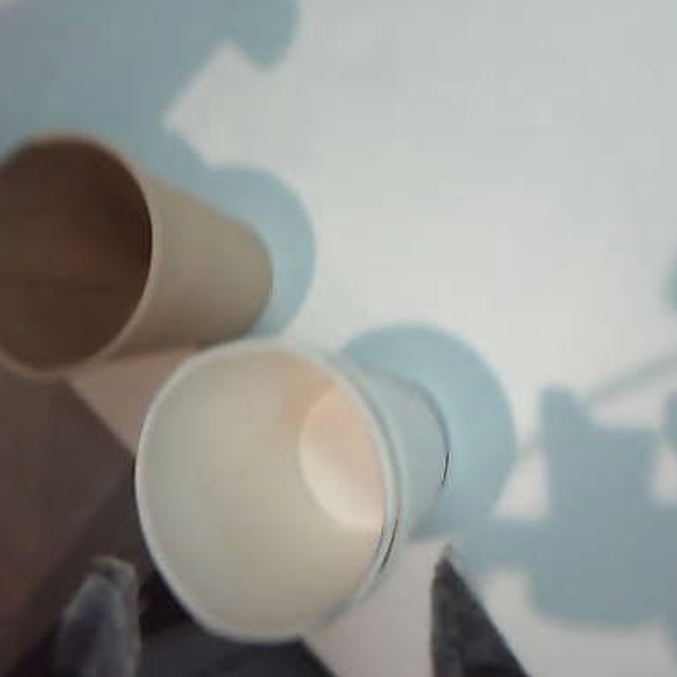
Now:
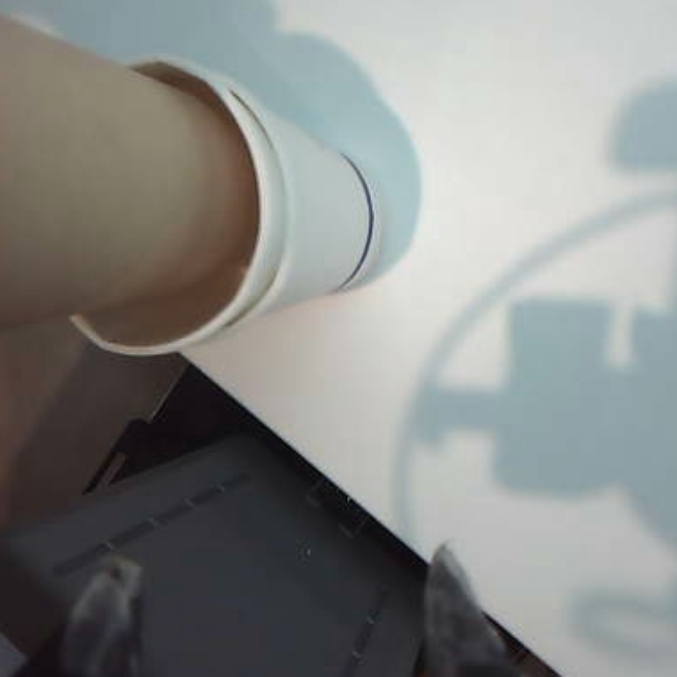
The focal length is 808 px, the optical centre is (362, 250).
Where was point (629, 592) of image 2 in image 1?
out of view
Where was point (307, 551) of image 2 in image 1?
out of view
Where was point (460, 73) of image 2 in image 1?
[530, 316]
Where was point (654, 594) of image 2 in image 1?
out of view
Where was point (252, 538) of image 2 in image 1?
out of view
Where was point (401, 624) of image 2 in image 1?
out of view
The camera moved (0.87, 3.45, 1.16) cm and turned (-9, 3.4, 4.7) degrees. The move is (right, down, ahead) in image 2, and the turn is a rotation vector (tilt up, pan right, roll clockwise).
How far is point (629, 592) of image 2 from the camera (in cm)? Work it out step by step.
Same point in image 1: out of view, so can't triangulate
Depth: about 27.3 cm
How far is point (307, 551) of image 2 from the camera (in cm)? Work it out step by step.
Same point in image 1: out of view, so can't triangulate
Depth: about 84.6 cm
